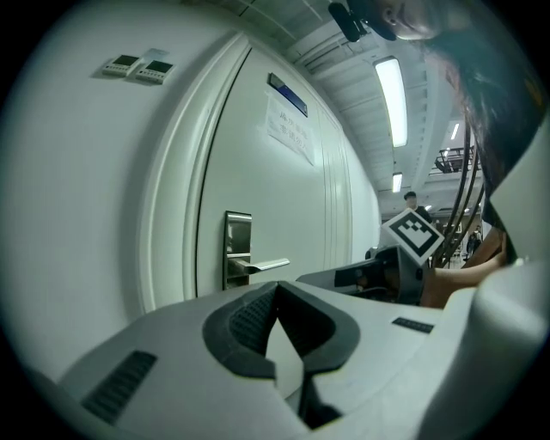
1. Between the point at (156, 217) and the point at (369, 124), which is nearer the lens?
point at (156, 217)
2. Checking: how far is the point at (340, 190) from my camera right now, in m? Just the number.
0.808
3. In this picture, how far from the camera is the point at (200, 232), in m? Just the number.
0.250
